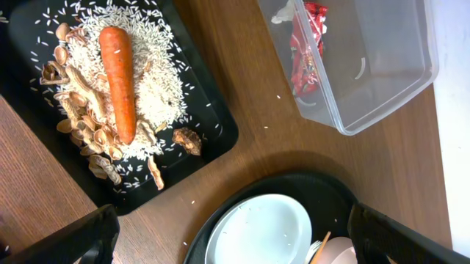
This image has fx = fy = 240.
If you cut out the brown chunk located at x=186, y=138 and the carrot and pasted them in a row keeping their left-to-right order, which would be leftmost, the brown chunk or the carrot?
the carrot
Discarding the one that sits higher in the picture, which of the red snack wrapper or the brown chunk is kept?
the brown chunk
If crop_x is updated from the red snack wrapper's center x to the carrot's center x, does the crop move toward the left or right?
left
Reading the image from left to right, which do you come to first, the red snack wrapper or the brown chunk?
the brown chunk
